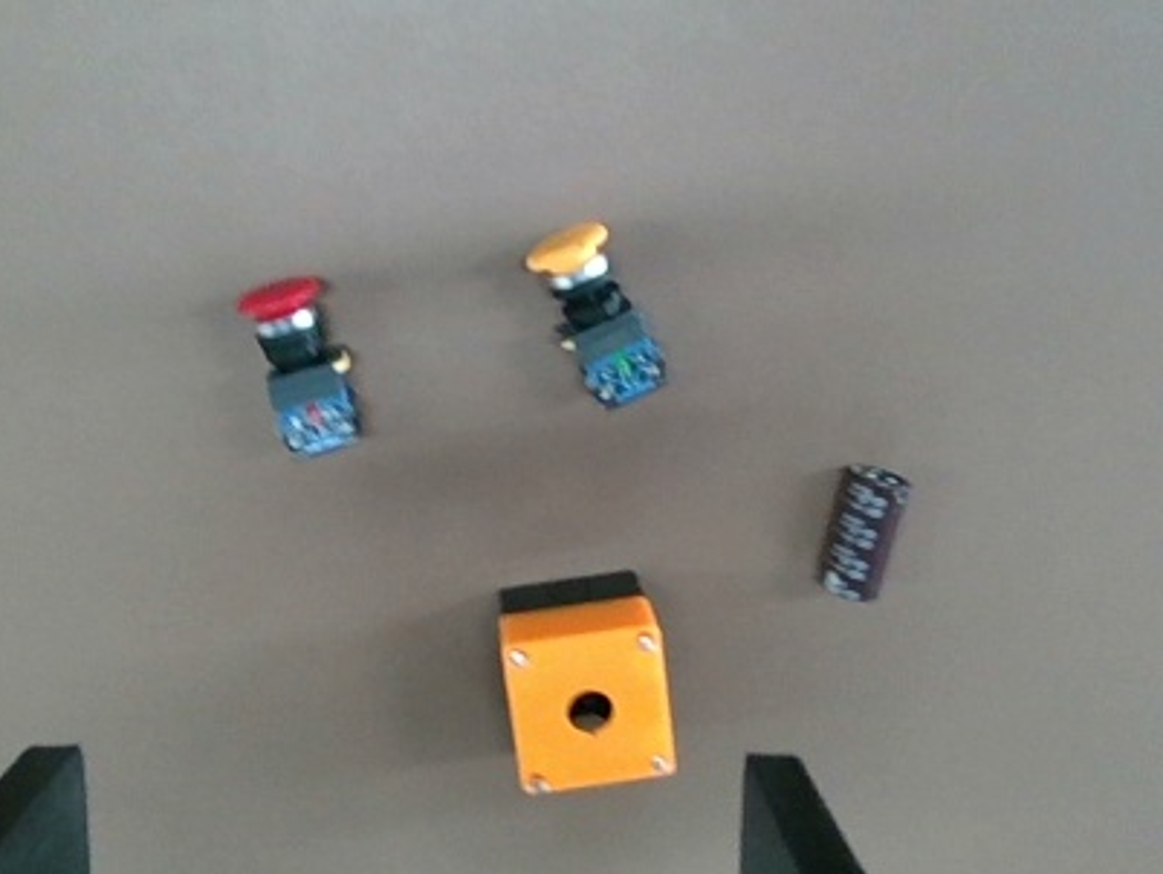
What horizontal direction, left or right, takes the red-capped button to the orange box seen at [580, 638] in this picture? right
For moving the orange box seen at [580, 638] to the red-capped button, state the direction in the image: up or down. up
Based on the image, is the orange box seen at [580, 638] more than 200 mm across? no
